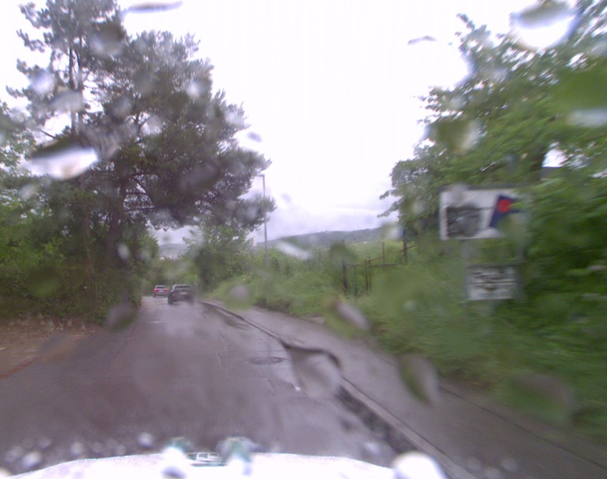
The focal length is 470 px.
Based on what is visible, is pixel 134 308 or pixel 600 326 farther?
pixel 134 308

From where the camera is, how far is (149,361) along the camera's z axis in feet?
26.5

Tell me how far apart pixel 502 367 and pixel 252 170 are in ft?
47.6

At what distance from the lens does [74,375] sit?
6.76m

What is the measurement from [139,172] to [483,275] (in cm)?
1292

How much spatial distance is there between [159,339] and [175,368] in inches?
168

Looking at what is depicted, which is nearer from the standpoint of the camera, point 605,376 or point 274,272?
point 605,376

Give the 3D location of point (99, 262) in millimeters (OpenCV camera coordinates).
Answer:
(-8707, 917, 18688)

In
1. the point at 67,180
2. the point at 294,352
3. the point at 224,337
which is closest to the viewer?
the point at 294,352

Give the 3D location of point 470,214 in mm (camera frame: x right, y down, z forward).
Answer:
(2163, -321, 7171)

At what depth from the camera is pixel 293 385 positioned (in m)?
6.67

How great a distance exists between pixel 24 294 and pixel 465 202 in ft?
41.8

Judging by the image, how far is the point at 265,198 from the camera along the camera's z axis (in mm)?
19004

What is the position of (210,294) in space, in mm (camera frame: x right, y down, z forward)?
(-8221, 4590, 39424)

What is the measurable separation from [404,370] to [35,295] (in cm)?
1172

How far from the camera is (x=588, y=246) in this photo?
6.37 meters

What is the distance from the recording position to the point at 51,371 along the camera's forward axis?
274 inches

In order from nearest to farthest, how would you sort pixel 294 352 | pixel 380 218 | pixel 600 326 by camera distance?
pixel 600 326
pixel 294 352
pixel 380 218

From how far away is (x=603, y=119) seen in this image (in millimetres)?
5108

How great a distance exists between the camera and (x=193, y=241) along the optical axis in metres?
44.7

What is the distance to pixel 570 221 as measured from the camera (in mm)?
6182

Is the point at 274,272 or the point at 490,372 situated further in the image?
the point at 274,272

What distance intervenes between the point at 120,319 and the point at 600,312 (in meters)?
16.2
